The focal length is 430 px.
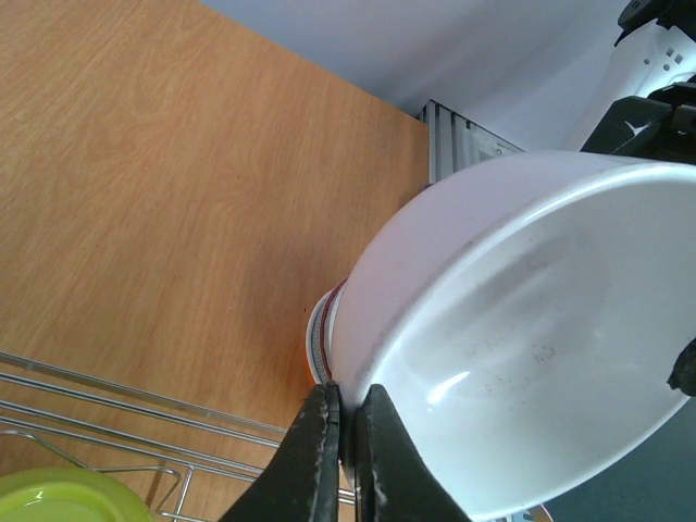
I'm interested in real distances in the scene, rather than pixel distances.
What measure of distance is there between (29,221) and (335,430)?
33.4 cm

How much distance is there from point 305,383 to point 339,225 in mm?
172

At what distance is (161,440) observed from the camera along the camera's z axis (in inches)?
11.11

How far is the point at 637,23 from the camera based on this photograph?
400 mm

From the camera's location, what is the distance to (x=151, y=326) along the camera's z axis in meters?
0.314

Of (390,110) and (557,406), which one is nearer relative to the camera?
(557,406)

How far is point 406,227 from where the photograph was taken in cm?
10.2

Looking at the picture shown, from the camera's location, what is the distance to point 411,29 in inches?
22.09

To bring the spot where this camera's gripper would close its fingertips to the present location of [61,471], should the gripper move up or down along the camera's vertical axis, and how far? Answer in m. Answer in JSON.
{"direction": "down", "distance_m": 0.060}

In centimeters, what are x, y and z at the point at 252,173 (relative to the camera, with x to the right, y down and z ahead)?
(-9.2, -8.5, 42.7)

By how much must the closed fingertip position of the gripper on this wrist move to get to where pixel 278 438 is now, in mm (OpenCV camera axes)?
(-50, 102, 222)

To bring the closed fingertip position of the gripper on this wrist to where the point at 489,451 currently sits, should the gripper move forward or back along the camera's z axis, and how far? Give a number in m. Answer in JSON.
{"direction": "forward", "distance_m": 0.043}

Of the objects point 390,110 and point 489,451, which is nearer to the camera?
point 489,451

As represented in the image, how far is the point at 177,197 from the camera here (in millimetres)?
375

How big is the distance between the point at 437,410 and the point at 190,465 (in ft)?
0.685

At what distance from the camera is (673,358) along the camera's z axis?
0.124 meters

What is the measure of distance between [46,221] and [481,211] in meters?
0.341

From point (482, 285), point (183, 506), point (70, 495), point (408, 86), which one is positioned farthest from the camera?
point (408, 86)

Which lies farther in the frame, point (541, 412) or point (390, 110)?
point (390, 110)

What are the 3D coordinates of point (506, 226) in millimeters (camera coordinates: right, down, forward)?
(29, -5, 75)

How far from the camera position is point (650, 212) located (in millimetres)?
106

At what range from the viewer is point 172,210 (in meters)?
0.367

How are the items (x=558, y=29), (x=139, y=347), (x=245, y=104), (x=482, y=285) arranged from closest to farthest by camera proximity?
(x=482, y=285) → (x=139, y=347) → (x=245, y=104) → (x=558, y=29)

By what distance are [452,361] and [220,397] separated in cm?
22.5

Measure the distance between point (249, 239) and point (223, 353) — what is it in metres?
0.109

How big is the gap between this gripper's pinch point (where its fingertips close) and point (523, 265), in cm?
7.2

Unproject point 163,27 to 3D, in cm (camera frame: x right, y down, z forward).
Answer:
(-20.1, -25.5, 46.8)
